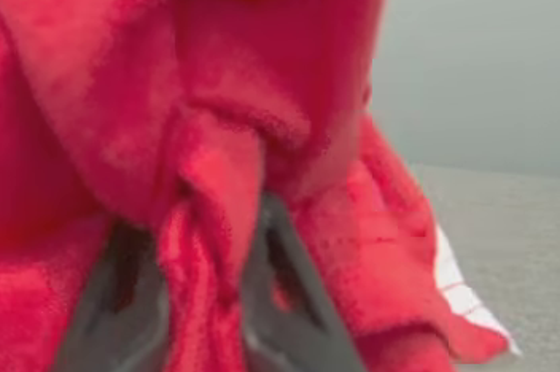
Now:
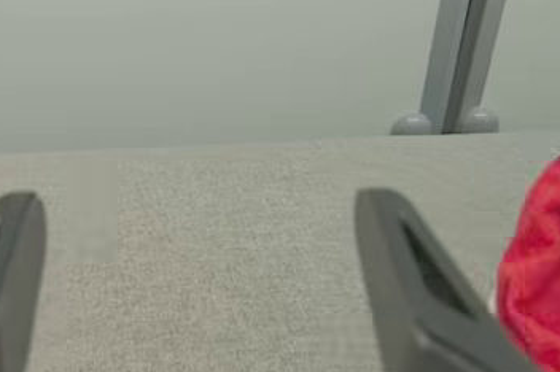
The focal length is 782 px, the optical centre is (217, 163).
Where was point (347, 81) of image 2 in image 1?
out of view
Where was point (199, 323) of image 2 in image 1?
out of view
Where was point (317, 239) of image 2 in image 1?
out of view
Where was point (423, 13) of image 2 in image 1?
out of view
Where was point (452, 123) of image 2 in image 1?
out of view
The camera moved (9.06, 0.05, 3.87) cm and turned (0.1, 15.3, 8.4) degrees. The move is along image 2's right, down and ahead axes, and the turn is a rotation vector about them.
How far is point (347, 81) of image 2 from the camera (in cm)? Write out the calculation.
In image 1: out of view, so can't triangulate
Estimated depth ≈ 74.0 cm
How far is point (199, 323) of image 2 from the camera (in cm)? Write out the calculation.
In image 1: out of view, so can't triangulate
Estimated depth ≈ 29.0 cm
